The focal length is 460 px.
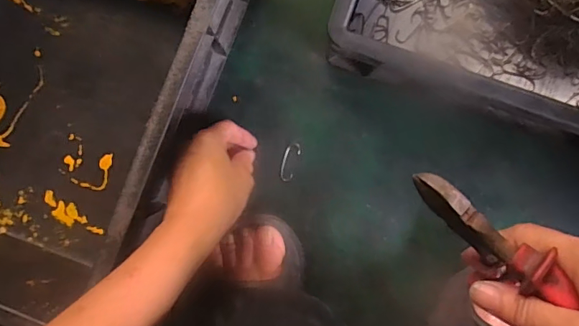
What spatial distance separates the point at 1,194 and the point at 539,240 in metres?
0.439

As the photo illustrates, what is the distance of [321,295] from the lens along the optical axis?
435 mm

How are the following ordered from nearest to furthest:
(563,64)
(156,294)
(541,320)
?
(541,320)
(156,294)
(563,64)

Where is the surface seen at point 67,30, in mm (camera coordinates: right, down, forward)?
(-207, -124, 430)

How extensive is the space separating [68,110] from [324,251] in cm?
27.4

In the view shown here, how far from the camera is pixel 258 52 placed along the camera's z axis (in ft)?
1.428

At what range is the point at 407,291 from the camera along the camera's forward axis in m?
0.435

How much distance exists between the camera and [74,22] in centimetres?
42.9

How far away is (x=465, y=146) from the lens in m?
0.427

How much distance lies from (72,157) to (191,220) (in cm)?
18.5

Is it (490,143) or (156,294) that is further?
(490,143)

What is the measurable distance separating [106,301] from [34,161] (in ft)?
0.761

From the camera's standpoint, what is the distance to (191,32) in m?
0.309

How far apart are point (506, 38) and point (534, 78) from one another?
0.045 meters

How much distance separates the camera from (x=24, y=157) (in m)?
0.431

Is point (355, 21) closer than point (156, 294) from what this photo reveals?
No

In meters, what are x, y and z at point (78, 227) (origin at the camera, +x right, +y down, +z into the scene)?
(-0.195, 0.059, 0.426)

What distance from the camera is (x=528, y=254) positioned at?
22.1 centimetres

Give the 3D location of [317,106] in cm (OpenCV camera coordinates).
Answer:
(2.6, -5.3, 42.9)

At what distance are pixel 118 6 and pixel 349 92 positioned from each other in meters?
0.228

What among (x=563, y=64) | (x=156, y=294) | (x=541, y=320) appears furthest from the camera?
(x=563, y=64)

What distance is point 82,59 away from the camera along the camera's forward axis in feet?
1.417

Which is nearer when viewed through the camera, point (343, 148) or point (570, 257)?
point (570, 257)
